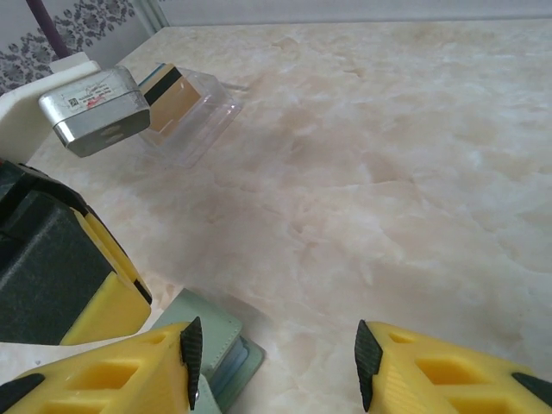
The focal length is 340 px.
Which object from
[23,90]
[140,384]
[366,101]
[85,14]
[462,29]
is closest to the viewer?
[140,384]

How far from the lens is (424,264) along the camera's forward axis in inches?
8.88

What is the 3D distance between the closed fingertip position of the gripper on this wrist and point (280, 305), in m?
0.15

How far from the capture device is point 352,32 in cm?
45.1

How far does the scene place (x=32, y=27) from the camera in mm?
607

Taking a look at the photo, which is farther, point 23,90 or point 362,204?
point 362,204

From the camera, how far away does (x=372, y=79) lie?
0.37 m

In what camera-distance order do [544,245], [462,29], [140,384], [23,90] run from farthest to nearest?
[462,29] → [544,245] → [23,90] → [140,384]

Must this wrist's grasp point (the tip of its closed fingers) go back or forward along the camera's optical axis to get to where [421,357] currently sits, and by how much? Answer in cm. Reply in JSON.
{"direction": "back", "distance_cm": 2.4}

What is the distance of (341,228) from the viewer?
264 mm

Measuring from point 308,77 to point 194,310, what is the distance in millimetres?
309

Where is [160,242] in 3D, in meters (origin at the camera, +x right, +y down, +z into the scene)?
(-0.107, 0.030, 0.314)

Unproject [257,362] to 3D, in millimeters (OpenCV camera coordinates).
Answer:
(-12, 98, 218)

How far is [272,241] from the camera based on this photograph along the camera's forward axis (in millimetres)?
276

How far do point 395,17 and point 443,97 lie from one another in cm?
19.9

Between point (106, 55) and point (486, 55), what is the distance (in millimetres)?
695

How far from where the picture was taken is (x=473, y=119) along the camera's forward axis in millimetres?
291

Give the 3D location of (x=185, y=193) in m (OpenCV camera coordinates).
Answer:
(-0.093, -0.018, 0.348)

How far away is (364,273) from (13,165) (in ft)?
0.67

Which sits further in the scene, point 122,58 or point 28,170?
point 122,58

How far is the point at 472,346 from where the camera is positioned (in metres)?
0.19

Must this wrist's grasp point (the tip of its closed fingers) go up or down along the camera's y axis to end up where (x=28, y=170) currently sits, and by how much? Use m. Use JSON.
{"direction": "up", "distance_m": 0.053}

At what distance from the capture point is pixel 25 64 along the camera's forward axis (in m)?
0.60

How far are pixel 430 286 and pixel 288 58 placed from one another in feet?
1.19

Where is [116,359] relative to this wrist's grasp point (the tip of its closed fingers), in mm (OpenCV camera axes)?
(-34, -4, -23)

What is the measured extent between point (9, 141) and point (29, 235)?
0.147ft

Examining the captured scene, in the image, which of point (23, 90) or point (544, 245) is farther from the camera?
point (544, 245)
